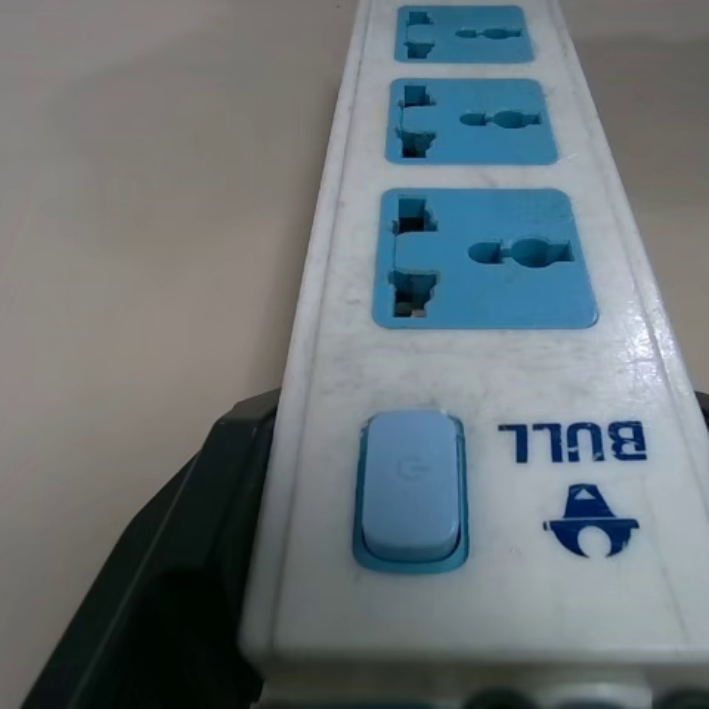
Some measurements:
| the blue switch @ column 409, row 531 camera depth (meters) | 0.063 |
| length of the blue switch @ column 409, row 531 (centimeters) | 1.8 |
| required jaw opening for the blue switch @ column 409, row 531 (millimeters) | 12 |
